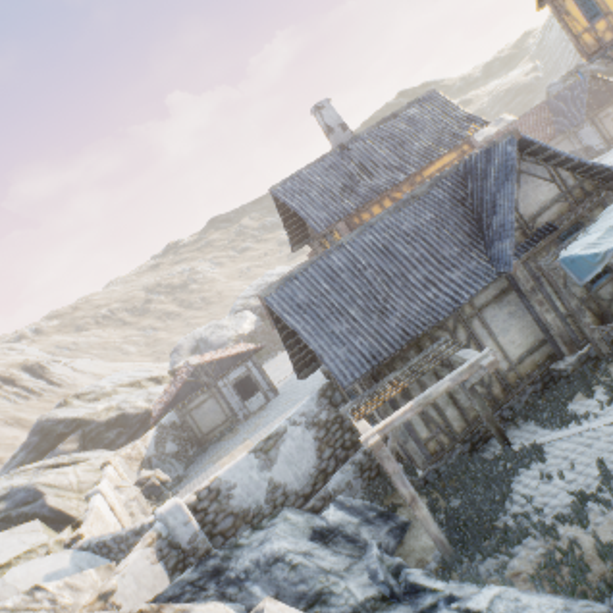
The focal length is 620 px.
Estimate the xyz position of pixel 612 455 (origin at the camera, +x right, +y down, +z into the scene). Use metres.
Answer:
(6.15, 2.93, 12.89)

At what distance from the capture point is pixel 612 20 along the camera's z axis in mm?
22819

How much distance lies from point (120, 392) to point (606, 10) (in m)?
43.8

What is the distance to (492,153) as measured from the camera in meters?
17.5

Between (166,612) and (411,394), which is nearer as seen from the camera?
(166,612)

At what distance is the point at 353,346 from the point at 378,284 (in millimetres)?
2190

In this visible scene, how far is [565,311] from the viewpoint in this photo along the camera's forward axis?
17169mm

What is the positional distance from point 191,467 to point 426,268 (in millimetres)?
23102

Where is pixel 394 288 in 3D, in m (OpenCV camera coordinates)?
(2.44, -0.58, 17.24)

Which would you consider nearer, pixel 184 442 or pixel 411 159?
pixel 411 159

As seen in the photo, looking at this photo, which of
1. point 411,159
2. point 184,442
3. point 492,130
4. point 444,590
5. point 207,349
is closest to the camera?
point 444,590

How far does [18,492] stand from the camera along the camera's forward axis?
100ft

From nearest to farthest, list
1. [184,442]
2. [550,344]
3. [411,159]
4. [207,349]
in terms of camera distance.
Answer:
[550,344] → [411,159] → [184,442] → [207,349]

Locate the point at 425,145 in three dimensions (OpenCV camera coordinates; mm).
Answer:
(5572, -7646, 28371)

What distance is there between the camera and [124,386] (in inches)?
2093

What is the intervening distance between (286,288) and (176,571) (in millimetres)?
7770

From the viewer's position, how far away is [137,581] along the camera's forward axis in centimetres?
1538

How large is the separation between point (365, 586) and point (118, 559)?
30.6 ft

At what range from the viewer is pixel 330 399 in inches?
760

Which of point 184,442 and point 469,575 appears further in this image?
point 184,442

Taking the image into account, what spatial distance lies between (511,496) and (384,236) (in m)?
7.94

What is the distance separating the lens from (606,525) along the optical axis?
36.9 feet

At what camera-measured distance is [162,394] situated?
46.6m
